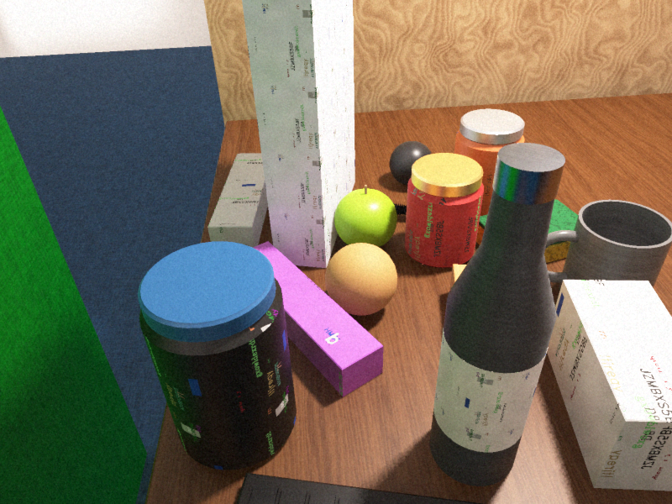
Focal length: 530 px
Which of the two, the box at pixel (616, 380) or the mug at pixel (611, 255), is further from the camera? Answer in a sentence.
The more distant is the mug.
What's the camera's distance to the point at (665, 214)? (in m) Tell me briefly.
Depth: 0.618 metres.
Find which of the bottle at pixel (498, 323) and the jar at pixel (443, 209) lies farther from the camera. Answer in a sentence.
The jar is farther.
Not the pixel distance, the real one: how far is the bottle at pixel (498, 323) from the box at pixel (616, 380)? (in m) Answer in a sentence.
My estimate is 0.119 metres.
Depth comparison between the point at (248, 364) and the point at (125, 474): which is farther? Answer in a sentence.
I think the point at (125, 474).
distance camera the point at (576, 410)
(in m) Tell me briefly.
Somewhere near 0.386 metres.
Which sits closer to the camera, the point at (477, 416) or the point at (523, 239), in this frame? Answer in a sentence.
The point at (523, 239) is the nearer one.
